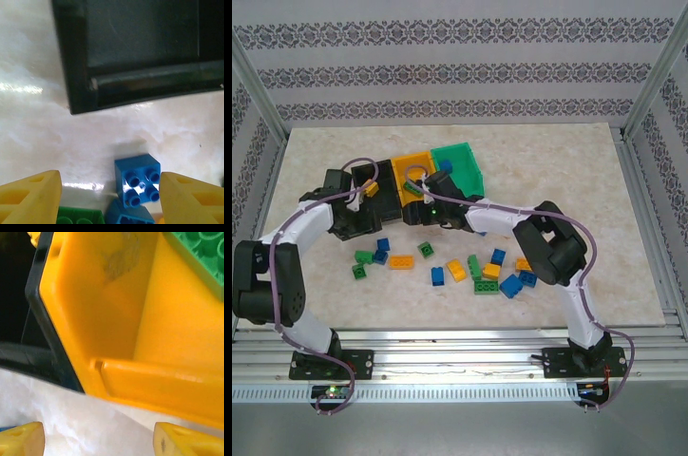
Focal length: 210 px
Aligning the TCP with the yellow bin near [177, 384] requires a shift to the right.
